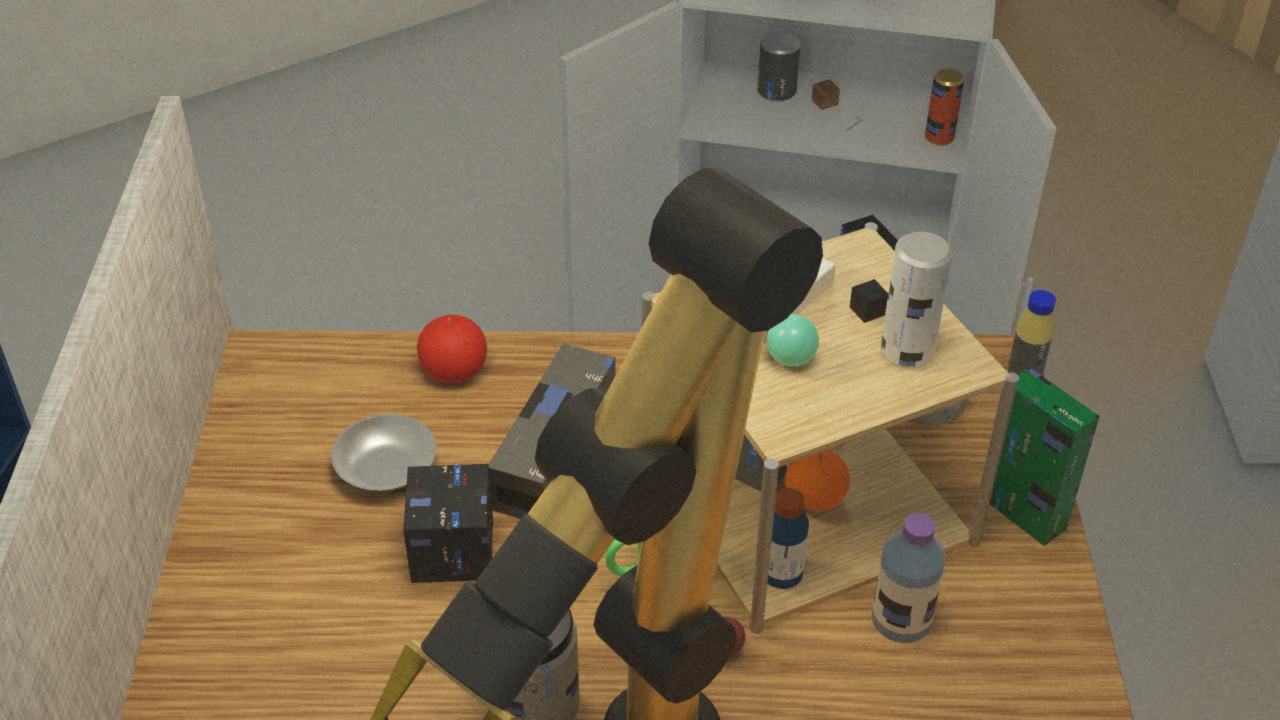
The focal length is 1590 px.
Checking: how far is the bottle seen at (788, 539) from my camera right now? Report lengths in metres.
1.60

Along the camera's optical axis, how much farther is point (450, 466) than point (698, 210)? Report lengths in metres.
0.55

Please compare the block seen at (869, 300) and point (1030, 50) and say which is nearer to the camera.
block seen at (869, 300)

How do the bowl seen at (382, 451) and point (606, 708) compare, which is closer to the camera?
point (606, 708)

Compute the norm of the vector from the block seen at (869, 300) to point (790, 469). Report lengths in metres.
0.23

need distance point (606, 708) to the bottle seen at (788, 539)
Report lengths in metres.
0.25

Which of point (880, 423) and point (443, 341) is at the front, depth-wise?
point (880, 423)

